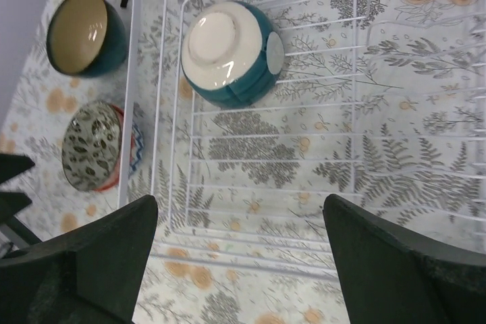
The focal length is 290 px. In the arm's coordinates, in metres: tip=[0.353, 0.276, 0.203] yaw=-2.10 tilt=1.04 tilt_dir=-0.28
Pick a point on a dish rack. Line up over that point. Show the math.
Dish rack: at (250, 229)
Spot straight below the gripper: (309, 199)
Offset right in the image: about -0.072 m
Offset up in the image: about -0.037 m
Image right, in the arm's axes = (cos(yaw), sin(yaw)) = (cos(-2.10), sin(-2.10)) = (-0.505, -0.863)
Image up, in the arm's axes = (-sin(yaw), cos(yaw)) = (0.863, -0.505)
Move = offset right * image right + offset up * image up = -0.072 * (-0.505, -0.863) + (-0.037) * (0.863, -0.505) = (0.004, 0.081) m
Goal = tip + move = (0.353, 0.276) + (0.004, 0.081) = (0.357, 0.357) m
Distance to move = sqrt(0.004^2 + 0.081^2) = 0.081 m
Lined up to begin with (within 0.02 m)? 0.081 >= 0.02, so no
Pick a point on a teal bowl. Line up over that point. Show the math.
Teal bowl: at (86, 35)
Spot straight below the gripper: (309, 199)
Offset right in the image: about -0.314 m
Offset up in the image: about 0.243 m
Image right, in the arm's axes = (cos(yaw), sin(yaw)) = (cos(-2.10), sin(-2.10)) = (-0.505, -0.863)
Image up, in the arm's axes = (-sin(yaw), cos(yaw)) = (0.863, -0.505)
Move = offset right * image right + offset up * image up = -0.314 * (-0.505, -0.863) + 0.243 * (0.863, -0.505) = (0.368, 0.148) m
Goal = tip + move = (0.353, 0.276) + (0.368, 0.148) = (0.721, 0.424) m
Distance to move = sqrt(0.368^2 + 0.148^2) = 0.397 m
Lined up to begin with (within 0.02 m)? 0.397 >= 0.02, so no
